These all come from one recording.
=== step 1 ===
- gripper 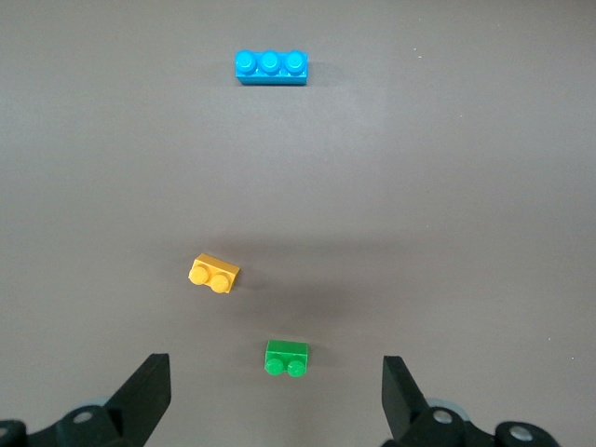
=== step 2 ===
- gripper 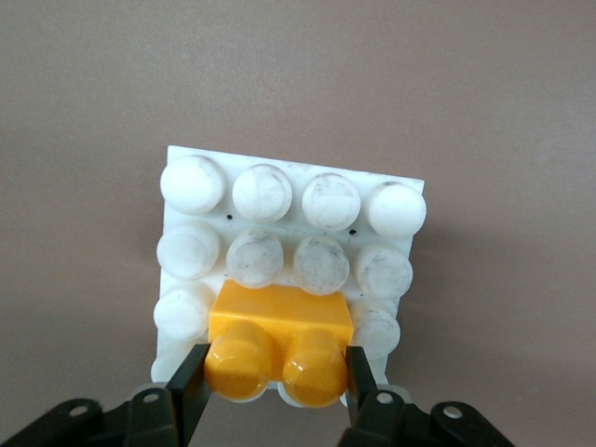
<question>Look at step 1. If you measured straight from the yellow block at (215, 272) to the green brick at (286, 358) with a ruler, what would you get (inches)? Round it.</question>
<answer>6 inches</answer>
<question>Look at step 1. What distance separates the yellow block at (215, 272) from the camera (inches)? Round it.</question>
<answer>20 inches</answer>
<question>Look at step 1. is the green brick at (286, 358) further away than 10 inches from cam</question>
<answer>yes</answer>
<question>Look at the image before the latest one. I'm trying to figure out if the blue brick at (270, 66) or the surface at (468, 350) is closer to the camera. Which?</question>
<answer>the blue brick at (270, 66)</answer>
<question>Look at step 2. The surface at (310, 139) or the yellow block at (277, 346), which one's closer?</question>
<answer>the yellow block at (277, 346)</answer>
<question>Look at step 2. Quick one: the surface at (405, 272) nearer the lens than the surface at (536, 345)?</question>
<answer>yes</answer>
